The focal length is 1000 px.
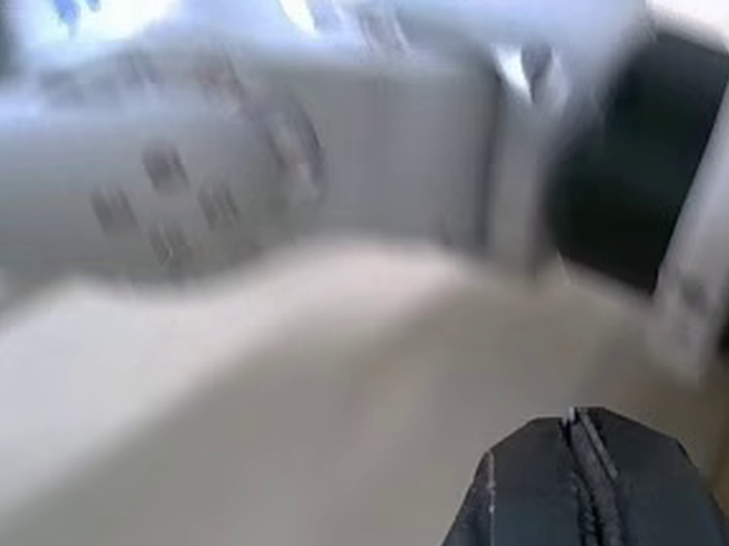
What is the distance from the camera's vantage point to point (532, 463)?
0.253 ft

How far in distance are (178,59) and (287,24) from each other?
1.7 cm

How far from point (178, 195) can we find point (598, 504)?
4.22 inches

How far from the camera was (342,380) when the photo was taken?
0.688 ft

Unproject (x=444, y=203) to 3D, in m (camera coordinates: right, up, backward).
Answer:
(0.014, 0.012, -0.174)

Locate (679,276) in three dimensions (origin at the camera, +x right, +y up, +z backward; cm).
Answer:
(5.0, 0.0, -15.3)

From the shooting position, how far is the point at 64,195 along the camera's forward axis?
0.161 meters

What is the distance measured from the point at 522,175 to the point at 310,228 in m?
0.037

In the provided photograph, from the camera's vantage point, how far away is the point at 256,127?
161 mm

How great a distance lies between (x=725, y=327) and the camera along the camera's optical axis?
0.153m

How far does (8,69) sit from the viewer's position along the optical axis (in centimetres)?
16.1

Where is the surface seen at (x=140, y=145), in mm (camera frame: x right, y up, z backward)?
(-33, 19, -159)

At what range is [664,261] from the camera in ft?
0.506

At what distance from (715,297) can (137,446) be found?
0.121 m

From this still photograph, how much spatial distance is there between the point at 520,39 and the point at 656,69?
2.2 cm

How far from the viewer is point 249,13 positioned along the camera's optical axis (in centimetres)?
15.9

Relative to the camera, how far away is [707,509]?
2.72 inches

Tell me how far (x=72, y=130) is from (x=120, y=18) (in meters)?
0.018
